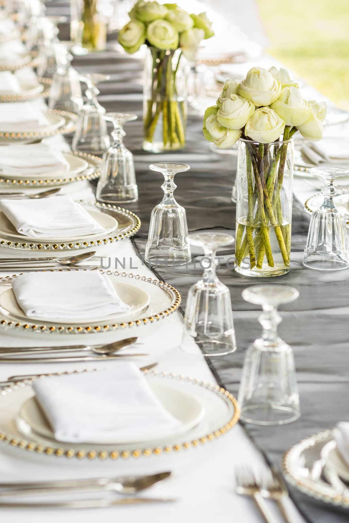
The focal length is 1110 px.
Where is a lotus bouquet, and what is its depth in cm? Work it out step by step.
Location: (262, 161)
Edges: (262, 68), (262, 274)
Apparent size = 274 − 68 = 206 px
True size ≈ 34.9 cm
Depth = focal length × true size ÷ apparent size = 1110 × 34.9 ÷ 206 = 188.1 cm
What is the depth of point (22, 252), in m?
2.055
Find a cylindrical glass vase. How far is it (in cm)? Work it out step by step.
Location: (264, 208)
Edges: (262, 276), (266, 143)
Apparent size = √((266 − 262)² + (276 − 143)²) = 133 px
True size ≈ 22.9 cm
Depth = focal length × true size ÷ apparent size = 1110 × 22.9 ÷ 133 = 191.1 cm
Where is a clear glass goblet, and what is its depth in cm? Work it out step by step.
Location: (269, 363)
Edges: (269, 424), (270, 285)
Apparent size = √((270 − 269)² + (424 − 285)²) = 139 px
True size ≈ 18.0 cm
Depth = focal length × true size ÷ apparent size = 1110 × 18.0 ÷ 139 = 143.7 cm
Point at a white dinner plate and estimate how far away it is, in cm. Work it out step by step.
Location: (163, 394)
Edges: (20, 418), (203, 410)
Apparent size = √((203 − 20)² + (418 − 410)²) = 183 px
True size ≈ 22.8 cm
Depth = focal length × true size ÷ apparent size = 1110 × 22.8 ÷ 183 = 138.3 cm
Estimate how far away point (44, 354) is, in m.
1.596
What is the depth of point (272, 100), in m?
1.818
